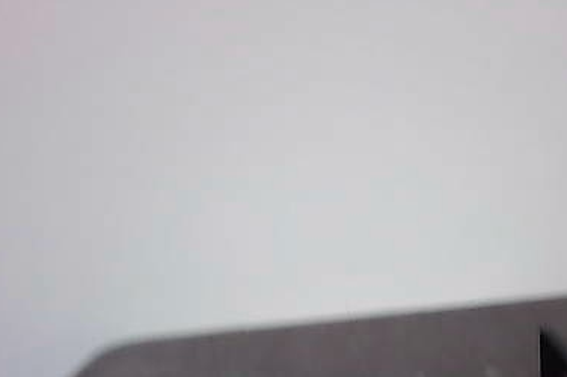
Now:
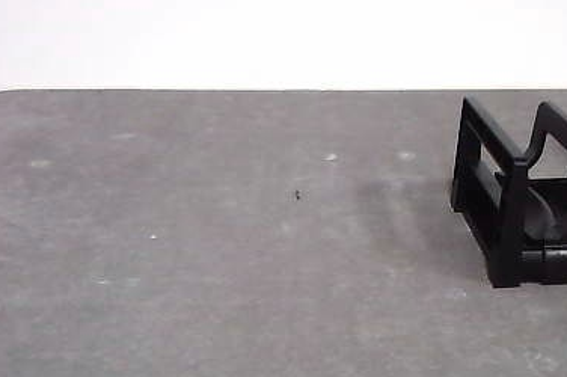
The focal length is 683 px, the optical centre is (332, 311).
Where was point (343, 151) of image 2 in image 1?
[431, 374]
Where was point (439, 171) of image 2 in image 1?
out of view
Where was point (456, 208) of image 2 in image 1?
out of view
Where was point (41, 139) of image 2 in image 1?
out of view
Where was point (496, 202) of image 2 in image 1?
out of view
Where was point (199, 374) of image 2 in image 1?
out of view
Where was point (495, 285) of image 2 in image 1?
out of view
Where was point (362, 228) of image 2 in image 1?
out of view
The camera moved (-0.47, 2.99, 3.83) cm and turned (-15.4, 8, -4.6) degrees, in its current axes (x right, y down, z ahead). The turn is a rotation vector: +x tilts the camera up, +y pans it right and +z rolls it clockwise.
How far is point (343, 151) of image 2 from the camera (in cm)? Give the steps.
Same point in image 1: (431, 374)
Lens distortion: small
With the camera's turn undone = (431, 374) rotated by (15.4, -8, 4.6) degrees = (337, 193)
Parallax in y = 193 - 151 = 42 px
Pixels from centre = 193 - 311 = -118 px
Depth = (focal length * move down - pixels from centre * move ahead) / parallax = (683 * 2.99 - (-118) * 3.83) / 42 = (2042.17 - (-451.94)) / 42 = 2494.11 / 42 = 59.4 cm
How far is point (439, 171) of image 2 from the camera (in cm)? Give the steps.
Same point in image 1: out of view, so can't triangulate
Estimated depth: about 55.8 cm
